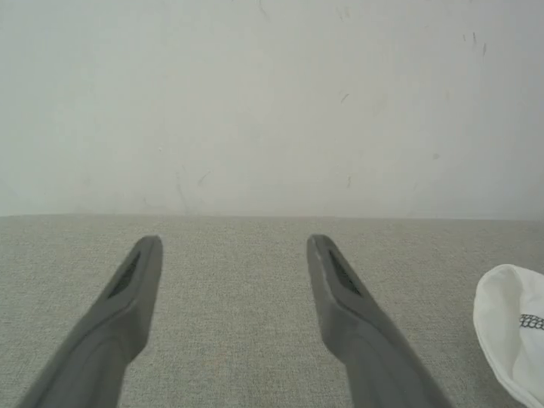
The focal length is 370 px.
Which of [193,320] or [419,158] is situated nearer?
[193,320]

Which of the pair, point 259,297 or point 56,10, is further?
point 56,10

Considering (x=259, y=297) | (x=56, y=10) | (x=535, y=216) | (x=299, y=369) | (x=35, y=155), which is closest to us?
(x=299, y=369)

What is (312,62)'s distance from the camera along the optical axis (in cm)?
49.8

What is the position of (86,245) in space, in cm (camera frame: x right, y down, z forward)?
(-19.1, 4.3, 37.1)

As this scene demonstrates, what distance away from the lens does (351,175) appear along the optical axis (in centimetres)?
58.4

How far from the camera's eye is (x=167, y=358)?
24.3 cm

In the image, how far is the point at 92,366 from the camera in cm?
6.3

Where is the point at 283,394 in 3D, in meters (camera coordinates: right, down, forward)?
(0.006, 0.114, 0.225)

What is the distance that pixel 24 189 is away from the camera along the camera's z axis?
55.8cm

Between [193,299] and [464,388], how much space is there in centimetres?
19.4

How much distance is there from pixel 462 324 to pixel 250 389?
0.542ft

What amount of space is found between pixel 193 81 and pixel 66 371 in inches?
19.12

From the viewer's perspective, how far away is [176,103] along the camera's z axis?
1.679 ft

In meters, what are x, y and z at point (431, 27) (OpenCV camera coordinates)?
(0.207, -0.230, 0.486)

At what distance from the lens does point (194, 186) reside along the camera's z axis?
57.7 cm

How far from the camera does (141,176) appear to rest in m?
0.56

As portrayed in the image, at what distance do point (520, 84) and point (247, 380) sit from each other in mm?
548

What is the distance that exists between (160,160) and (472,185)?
491 millimetres

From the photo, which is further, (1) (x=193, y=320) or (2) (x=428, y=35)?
(2) (x=428, y=35)

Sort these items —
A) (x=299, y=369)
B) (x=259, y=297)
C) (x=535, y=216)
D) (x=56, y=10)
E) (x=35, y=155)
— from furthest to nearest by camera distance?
(x=535, y=216)
(x=35, y=155)
(x=56, y=10)
(x=259, y=297)
(x=299, y=369)

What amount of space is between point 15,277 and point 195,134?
0.30 meters

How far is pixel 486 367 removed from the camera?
0.25 metres
